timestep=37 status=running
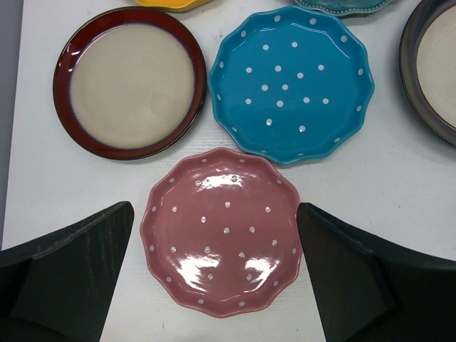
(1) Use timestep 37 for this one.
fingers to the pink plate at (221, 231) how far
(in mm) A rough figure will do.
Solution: 204 mm
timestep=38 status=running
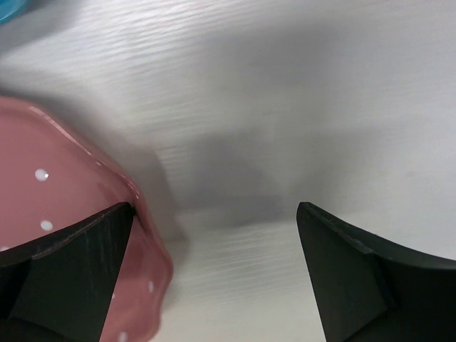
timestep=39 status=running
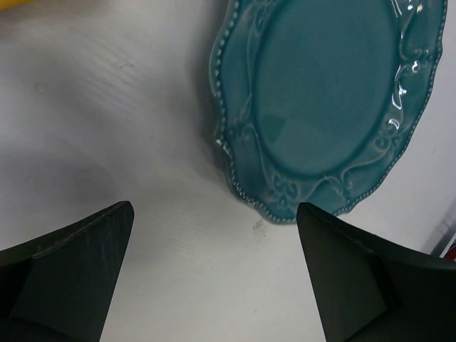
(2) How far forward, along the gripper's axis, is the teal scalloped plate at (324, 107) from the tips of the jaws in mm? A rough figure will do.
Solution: 79 mm
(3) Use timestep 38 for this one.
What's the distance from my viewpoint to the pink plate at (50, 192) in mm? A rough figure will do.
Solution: 142 mm
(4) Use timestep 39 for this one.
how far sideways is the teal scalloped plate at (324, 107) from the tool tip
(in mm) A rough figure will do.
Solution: right: 75 mm
